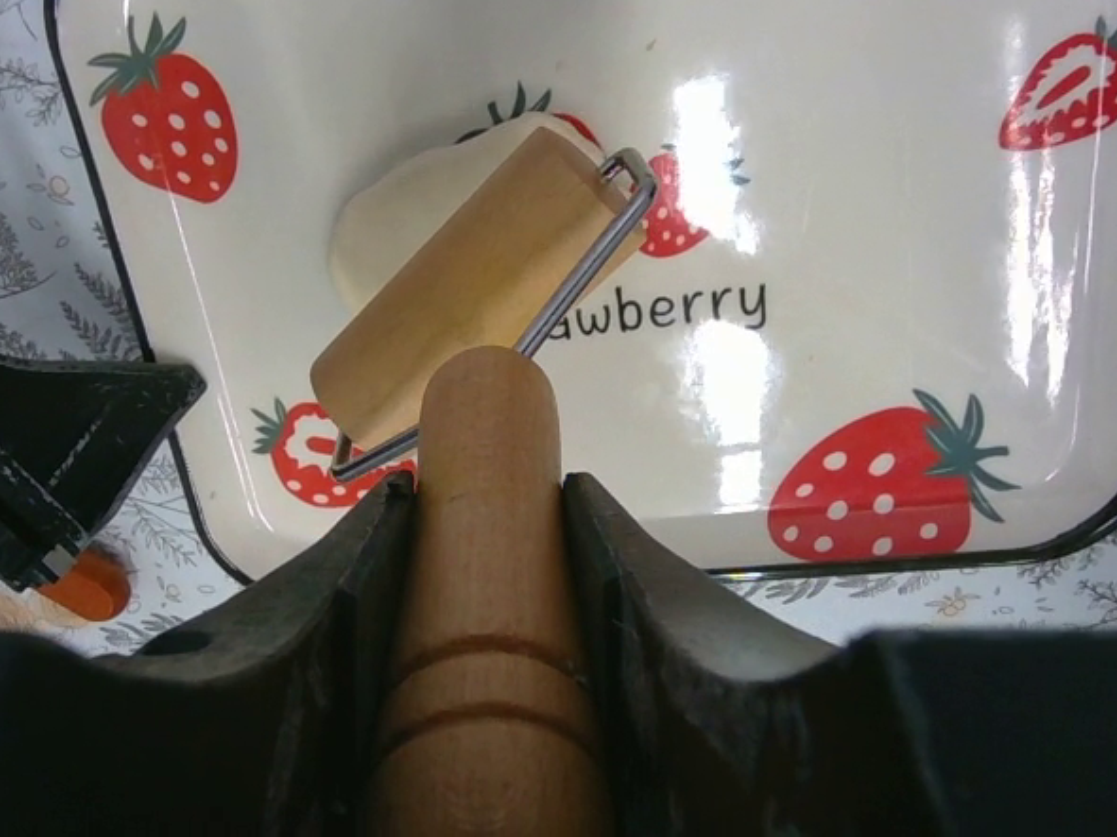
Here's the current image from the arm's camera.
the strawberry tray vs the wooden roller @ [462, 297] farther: the strawberry tray
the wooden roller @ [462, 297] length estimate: 96mm
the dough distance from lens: 289mm
